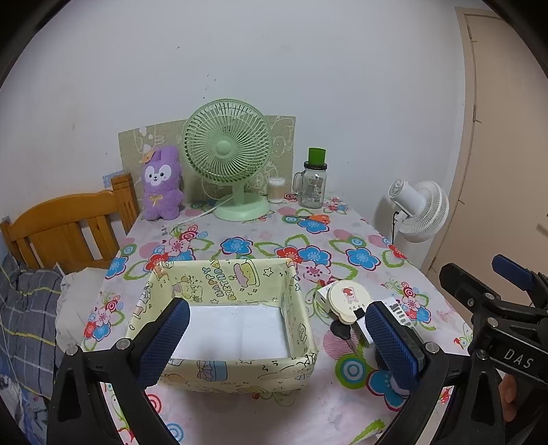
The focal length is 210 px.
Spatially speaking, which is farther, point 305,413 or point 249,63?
point 249,63

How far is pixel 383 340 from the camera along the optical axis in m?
0.079

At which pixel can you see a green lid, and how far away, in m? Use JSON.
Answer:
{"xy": [317, 156], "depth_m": 0.594}

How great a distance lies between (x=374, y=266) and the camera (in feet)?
1.365

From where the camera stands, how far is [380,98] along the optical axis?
0.661 m

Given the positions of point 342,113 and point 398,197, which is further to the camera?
point 398,197

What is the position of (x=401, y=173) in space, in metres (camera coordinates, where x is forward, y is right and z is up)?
(0.858, 0.606, 0.246)

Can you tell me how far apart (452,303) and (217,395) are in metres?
1.509

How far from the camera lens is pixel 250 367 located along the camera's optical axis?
149 millimetres

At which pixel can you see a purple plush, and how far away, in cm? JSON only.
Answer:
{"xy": [161, 188], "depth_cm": 54.5}

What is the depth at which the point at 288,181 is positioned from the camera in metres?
0.753

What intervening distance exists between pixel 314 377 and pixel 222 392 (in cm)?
11.9

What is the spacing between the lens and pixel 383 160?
31.63 inches

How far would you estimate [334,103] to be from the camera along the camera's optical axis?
647mm

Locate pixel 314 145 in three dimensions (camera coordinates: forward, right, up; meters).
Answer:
(0.713, 0.145, 0.275)

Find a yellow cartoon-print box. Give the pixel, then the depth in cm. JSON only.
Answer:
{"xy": [226, 274], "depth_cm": 28.2}

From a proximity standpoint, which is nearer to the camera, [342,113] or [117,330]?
[117,330]

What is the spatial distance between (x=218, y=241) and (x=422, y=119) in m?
1.029

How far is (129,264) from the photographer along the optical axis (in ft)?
1.298

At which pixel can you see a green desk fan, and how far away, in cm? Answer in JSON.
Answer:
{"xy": [227, 153], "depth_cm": 44.8}

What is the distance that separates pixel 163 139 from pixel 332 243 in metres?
0.589

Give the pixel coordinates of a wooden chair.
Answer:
[67, 226]
